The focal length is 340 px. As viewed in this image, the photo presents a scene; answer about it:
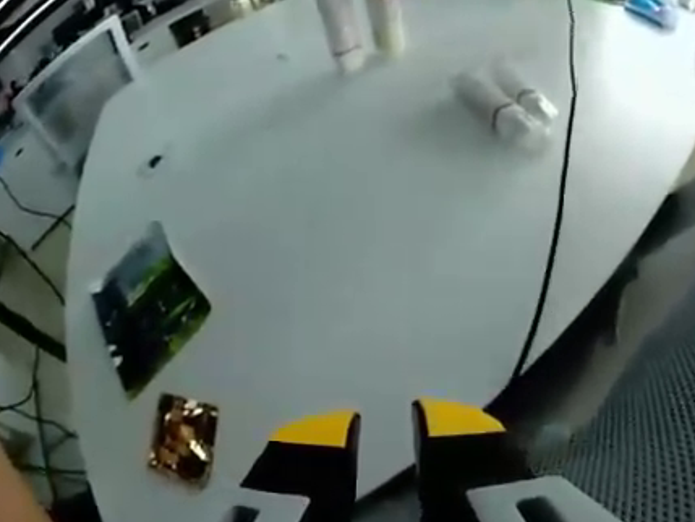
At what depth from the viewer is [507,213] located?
0.241 meters

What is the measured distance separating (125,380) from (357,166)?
0.287 m

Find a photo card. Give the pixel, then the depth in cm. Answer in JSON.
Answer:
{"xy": [148, 302], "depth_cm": 27.9}

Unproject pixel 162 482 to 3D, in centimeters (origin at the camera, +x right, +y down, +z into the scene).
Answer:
(-14.2, 16.3, 18.9)

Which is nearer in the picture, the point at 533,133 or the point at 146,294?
the point at 533,133

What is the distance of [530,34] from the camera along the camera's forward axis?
415mm

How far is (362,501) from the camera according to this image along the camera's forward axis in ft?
0.535

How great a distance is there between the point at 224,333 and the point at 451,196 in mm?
206

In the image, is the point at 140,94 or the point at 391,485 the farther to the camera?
the point at 140,94

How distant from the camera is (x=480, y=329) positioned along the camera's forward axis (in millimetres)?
201

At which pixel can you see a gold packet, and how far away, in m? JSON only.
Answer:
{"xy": [182, 435], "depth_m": 0.207}

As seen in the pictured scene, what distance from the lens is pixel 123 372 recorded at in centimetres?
24.7

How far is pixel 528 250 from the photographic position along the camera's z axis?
22.0 centimetres

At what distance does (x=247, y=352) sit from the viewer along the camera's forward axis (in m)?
0.232

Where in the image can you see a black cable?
(564,175)

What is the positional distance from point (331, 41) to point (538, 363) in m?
0.431

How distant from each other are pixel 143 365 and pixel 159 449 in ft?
0.242

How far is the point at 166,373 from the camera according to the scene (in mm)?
237

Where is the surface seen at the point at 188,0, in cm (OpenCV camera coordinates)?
(-157.6, -235.2, 226.0)

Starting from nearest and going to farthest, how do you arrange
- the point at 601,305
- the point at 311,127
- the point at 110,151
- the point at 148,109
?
the point at 601,305 → the point at 311,127 → the point at 110,151 → the point at 148,109
